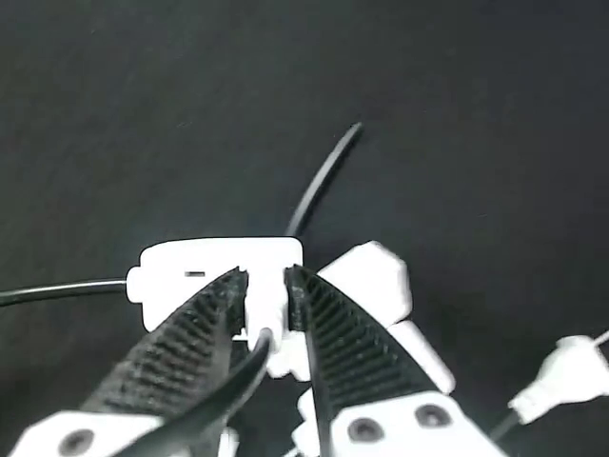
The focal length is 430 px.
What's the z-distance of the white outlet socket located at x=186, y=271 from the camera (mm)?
144 millimetres
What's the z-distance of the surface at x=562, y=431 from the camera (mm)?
171 millimetres
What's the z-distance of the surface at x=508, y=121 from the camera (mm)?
194 millimetres
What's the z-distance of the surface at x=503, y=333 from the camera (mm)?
178 millimetres
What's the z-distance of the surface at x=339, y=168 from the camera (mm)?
191 millimetres
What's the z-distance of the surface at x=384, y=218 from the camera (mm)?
187 millimetres
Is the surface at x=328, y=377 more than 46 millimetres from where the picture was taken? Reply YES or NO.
YES
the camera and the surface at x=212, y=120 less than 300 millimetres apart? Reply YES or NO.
YES
